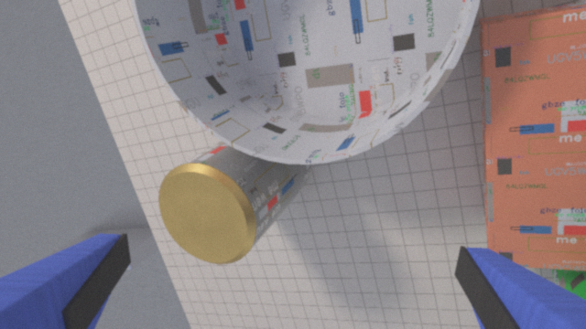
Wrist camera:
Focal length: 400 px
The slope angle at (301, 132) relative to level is 87°.
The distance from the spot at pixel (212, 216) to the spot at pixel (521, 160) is 18.3 cm.
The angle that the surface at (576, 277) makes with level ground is 90°.
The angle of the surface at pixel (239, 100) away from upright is 4°.
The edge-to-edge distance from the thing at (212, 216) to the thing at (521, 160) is 13.1 cm.
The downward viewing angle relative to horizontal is 59°.
